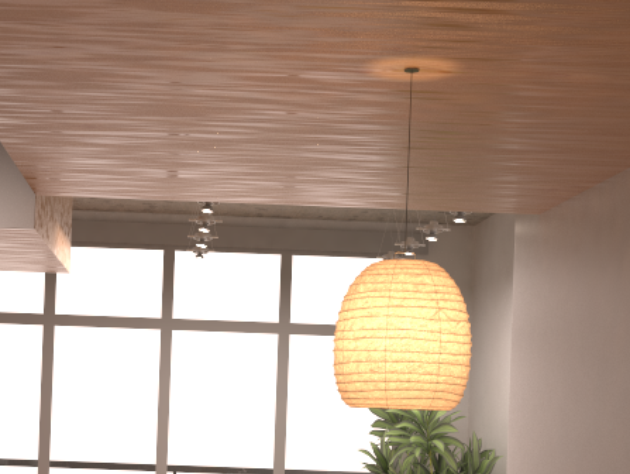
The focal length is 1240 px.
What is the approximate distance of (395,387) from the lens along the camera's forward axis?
142 inches

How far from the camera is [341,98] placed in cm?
428

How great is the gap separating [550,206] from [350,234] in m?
4.66

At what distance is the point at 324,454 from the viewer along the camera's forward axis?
1070 centimetres

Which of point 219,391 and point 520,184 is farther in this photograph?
point 219,391

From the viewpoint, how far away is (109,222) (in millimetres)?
10721

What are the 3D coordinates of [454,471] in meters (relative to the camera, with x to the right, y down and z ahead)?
(1.01, 1.70, 9.06)

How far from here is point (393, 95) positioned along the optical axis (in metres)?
4.24

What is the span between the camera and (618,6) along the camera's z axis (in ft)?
10.9

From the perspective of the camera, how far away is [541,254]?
6.52 m

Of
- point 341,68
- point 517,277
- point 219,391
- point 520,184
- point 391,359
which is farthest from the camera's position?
point 219,391

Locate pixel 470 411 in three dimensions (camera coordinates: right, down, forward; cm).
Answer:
(133, 151, 1084)

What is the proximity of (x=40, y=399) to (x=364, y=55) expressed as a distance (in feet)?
24.3

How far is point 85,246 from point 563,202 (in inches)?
216

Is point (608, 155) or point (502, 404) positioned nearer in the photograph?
point (608, 155)

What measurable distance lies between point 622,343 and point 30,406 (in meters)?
6.46

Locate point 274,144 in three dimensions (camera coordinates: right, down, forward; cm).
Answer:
(-17, -36, 503)

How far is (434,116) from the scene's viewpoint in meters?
4.52

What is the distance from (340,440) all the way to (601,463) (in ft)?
18.0

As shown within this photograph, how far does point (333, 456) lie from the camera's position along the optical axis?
35.2ft

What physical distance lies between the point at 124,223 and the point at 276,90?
6.71m

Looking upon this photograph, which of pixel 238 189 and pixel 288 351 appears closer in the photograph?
pixel 238 189

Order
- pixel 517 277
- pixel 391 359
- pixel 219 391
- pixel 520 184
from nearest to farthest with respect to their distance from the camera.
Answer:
pixel 391 359 < pixel 520 184 < pixel 517 277 < pixel 219 391
